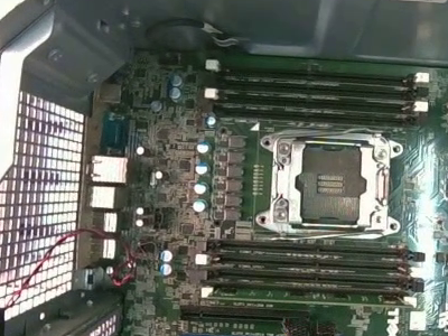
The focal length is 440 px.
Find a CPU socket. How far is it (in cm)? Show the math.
Location: (329, 178)
Edges: (272, 182), (388, 188)
Size in pixels = √((388 - 272)² + (188 - 182)²) = 116 px
Actual size ≈ 8.4 cm
Depth = focal length · actual size / size in pixels = 440 · 8.4 / 116 = 31.9 cm
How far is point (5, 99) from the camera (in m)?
0.187
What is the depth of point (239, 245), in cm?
31.7
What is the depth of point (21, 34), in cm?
18.9
